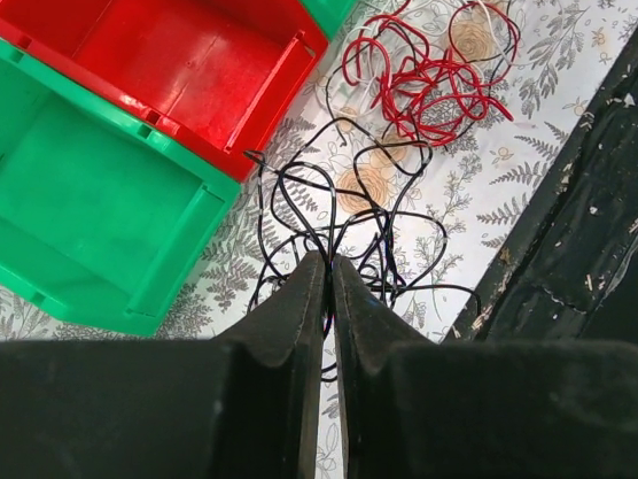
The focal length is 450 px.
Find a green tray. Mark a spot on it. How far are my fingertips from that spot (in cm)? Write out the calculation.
Where the fingertips would meet: at (328, 264), depth ≈ 14.9 cm
Green tray: at (98, 214), depth ≈ 33.2 cm
Ahead = object depth - fingertip depth = 33.2 - 14.9 = 18.3 cm
Right of the fingertips ≈ -17.3 cm
Down from the fingertips ≈ -1.5 cm
Straight-line distance = √(ahead² + right² + down²) = √(18.3² + (-17.3)² + (-1.5)²) = 25.2 cm
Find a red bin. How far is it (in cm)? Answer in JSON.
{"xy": [164, 21], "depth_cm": 34.7}
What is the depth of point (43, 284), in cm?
26.0
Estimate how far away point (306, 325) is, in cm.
8.9
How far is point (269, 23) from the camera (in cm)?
32.3
